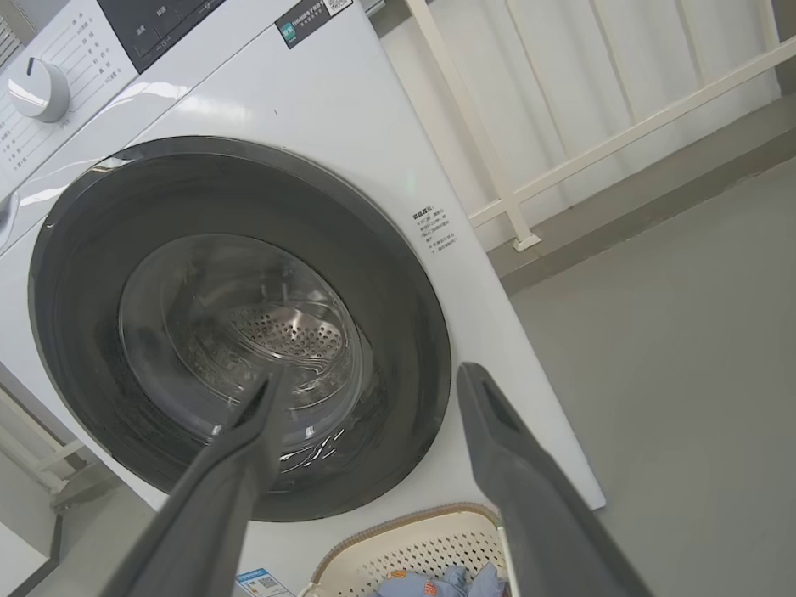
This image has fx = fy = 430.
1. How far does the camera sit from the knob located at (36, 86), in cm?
37.6 cm
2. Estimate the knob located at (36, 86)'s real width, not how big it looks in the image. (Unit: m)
0.055 m
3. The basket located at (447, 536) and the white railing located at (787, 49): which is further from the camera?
the white railing
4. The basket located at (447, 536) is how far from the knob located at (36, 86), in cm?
68.2 cm
